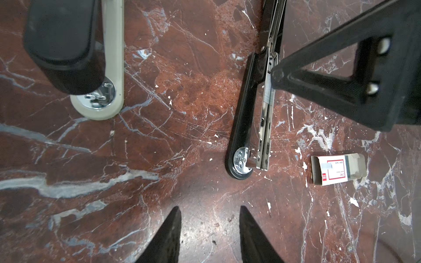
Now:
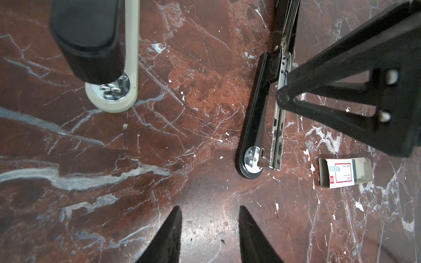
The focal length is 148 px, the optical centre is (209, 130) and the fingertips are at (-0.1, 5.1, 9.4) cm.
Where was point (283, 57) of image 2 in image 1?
[270, 57]
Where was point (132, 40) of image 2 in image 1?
[116, 48]
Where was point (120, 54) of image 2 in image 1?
[97, 65]
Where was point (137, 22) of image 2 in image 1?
[122, 29]
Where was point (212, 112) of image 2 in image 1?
[200, 115]
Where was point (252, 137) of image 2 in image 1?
[241, 138]
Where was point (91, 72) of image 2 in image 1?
[69, 84]
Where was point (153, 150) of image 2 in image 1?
[141, 155]
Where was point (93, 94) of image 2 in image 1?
[78, 103]
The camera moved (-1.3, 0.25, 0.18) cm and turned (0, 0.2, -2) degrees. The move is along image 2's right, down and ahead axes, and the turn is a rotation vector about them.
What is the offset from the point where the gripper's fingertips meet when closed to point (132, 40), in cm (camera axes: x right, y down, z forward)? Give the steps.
Same point in image 1: (116, 48)
Lens distortion: small
Corrected for the turn = (116, 48) rotated by (0, -0.2, 2) degrees = (118, 45)
Disparity in x = 118 - 132 = -14 px
Pixels from centre = 118 - 209 = -91 px
Depth = (focal length * move right - pixels from centre * move ahead) / disparity = (148 * (-1.3) - (-91) * 0.18) / (-14) = (-192.4 - (-16.38)) / (-14) = -176.02 / (-14) = 12.6 cm
Right of the camera: about -6.6 cm
Down from the camera: about -7.2 cm
From the fingertips = (right, down, depth) - fingertips = (-6.6, -7.2, 12.6) - (-0.1, 5.1, 9.4) = (-6.5, -12.3, 3.2) cm
Between the fingers? no
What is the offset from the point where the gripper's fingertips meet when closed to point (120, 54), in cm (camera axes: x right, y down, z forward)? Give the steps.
Same point in image 1: (97, 65)
Lens distortion: small
Corrected for the turn = (97, 65) rotated by (0, -0.2, 2) degrees = (99, 61)
Disparity in x = 99 - 120 = -21 px
Pixels from centre = 99 - 209 = -110 px
Depth = (focal length * move right - pixels from centre * move ahead) / disparity = (148 * (-1.3) - (-110) * 0.18) / (-21) = (-192.4 - (-19.8)) / (-21) = -172.6 / (-21) = 8.2 cm
Right of the camera: about -5.0 cm
Down from the camera: about -4.0 cm
From the fingertips = (right, down, depth) - fingertips = (-5.0, -4.0, 8.2) - (-0.1, 5.1, 9.4) = (-4.9, -9.1, -1.2) cm
Between the fingers? no
